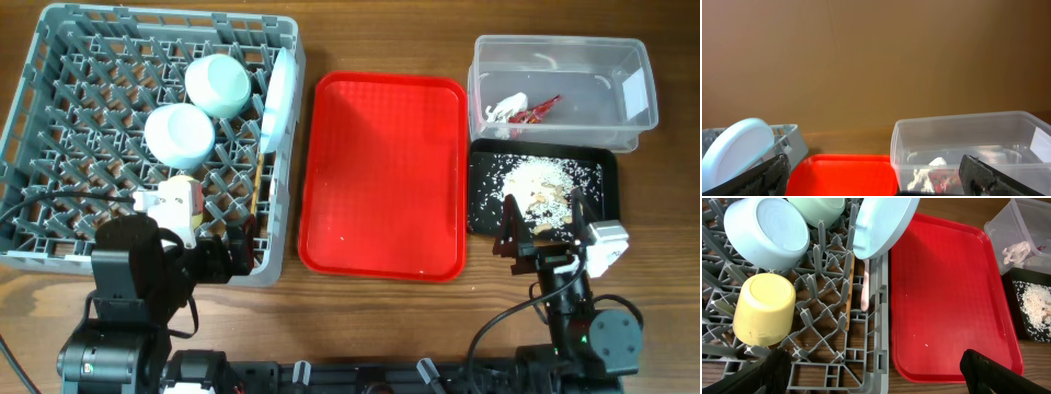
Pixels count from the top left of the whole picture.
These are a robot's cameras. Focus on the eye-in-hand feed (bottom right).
How long is the yellow cup at pixel (763,308) in actual size? Use a full sentence.
=> At its longest, the yellow cup at pixel (763,308) measures roughly 0.093 m.
Give me the depth of the yellow cup at pixel (763,308). Use a full sentence.
=> Seen from the camera, the yellow cup at pixel (763,308) lies at a depth of 0.196 m.
